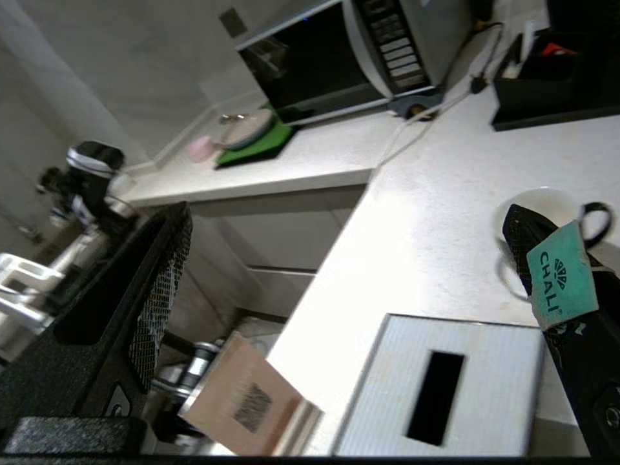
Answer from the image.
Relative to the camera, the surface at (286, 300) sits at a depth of 168 cm.
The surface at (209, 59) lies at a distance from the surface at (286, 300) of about 102 cm.
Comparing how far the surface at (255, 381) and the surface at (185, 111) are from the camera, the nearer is the surface at (255, 381).
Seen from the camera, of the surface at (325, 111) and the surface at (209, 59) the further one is the surface at (209, 59).
